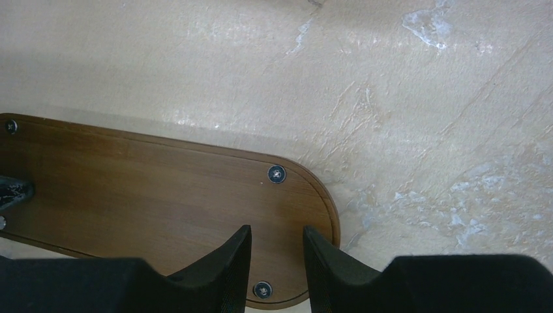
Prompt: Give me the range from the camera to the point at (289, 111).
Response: The depth is 8.0 in.

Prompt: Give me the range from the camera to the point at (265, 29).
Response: The depth is 8.0 in.

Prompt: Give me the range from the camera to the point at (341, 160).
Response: The depth is 7.7 in.

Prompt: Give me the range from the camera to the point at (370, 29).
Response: The depth is 7.4 in.

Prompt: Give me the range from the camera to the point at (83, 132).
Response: The depth is 8.1 in.

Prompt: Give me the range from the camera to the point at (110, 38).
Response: The depth is 9.1 in.

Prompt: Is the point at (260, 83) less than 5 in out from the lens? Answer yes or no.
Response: no

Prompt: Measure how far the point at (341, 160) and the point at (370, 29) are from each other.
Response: ~3.5 in

